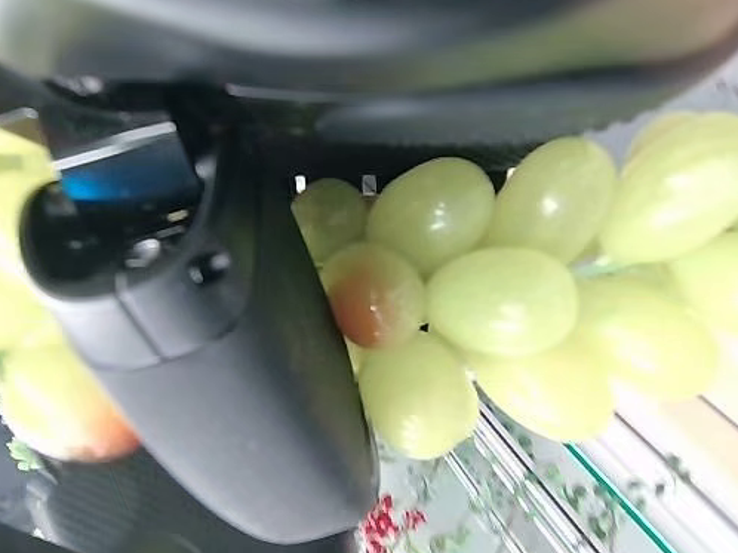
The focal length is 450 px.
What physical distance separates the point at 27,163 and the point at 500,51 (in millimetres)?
84

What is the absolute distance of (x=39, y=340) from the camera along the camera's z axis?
0.304 ft

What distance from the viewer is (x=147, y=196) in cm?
5.2

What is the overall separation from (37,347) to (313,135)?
0.256 ft

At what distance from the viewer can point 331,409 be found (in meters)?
0.074

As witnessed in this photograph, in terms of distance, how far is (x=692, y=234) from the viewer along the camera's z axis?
88 mm

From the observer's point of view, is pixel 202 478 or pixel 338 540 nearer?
pixel 202 478

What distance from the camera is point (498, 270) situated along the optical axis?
88 mm

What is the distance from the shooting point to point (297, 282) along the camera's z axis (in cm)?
6.6

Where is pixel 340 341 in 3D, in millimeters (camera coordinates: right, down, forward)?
(-5, 12, 81)

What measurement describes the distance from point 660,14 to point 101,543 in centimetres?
18.3

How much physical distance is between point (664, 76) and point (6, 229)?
0.356 feet

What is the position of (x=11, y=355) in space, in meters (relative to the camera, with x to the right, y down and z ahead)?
(-0.079, 0.017, 0.093)

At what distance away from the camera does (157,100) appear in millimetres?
50

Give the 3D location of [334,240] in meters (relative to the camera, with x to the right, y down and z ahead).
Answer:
(-0.008, -0.008, 0.101)

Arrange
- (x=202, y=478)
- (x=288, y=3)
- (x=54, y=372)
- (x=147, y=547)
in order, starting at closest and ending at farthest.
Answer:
(x=288, y=3), (x=202, y=478), (x=54, y=372), (x=147, y=547)

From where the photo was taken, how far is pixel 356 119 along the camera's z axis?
61 mm

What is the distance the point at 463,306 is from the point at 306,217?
0.040 metres

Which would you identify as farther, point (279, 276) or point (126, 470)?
point (126, 470)

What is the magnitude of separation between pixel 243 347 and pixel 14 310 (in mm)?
69

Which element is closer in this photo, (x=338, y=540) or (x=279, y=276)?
(x=279, y=276)

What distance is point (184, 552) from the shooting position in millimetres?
135

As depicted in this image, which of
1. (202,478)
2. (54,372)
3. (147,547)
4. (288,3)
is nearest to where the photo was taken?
(288,3)
